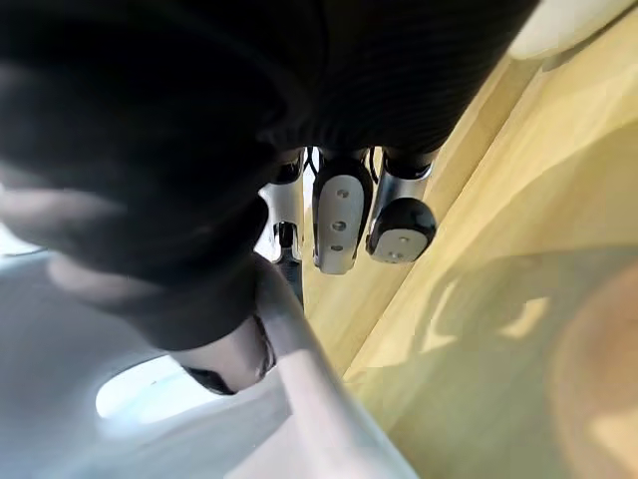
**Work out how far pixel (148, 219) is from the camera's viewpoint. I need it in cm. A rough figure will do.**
Pixel (148, 219) has a depth from the camera of 5 cm.

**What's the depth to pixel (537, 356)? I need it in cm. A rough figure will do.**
From the viewpoint of this photo, pixel (537, 356) is 11 cm away.

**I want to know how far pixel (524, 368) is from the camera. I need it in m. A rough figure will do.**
From the lens, pixel (524, 368) is about 0.11 m away.

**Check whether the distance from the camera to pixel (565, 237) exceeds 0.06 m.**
yes

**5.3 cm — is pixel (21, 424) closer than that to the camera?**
no

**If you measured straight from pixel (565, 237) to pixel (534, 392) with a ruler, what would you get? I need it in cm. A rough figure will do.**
The direct distance between pixel (565, 237) and pixel (534, 392) works out to 6 cm.

